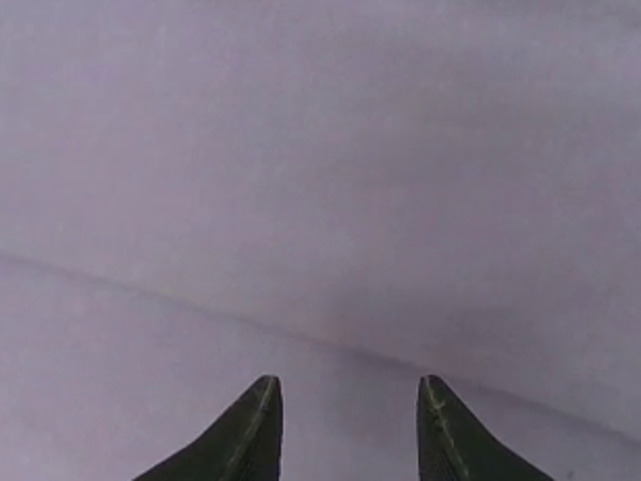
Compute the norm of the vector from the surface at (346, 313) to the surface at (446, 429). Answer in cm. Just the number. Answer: 7.6
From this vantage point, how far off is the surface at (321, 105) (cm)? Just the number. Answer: 18.5
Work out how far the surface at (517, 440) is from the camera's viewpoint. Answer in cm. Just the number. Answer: 17.9
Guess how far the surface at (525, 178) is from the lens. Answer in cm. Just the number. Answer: 17.4
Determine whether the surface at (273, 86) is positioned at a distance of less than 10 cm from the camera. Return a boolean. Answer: false
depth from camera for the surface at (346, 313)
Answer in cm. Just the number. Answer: 18.7
